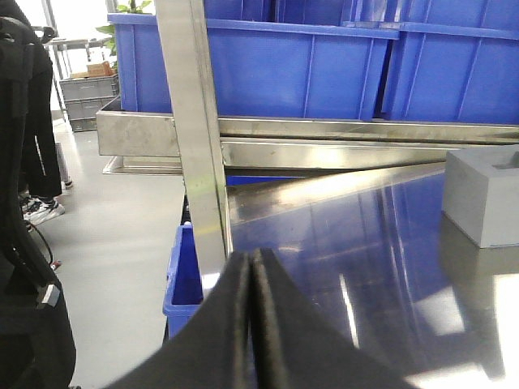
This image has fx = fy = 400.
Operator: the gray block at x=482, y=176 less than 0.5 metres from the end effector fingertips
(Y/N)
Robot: Y
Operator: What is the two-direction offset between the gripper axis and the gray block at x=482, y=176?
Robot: 0.236 metres to the right and 0.076 metres down
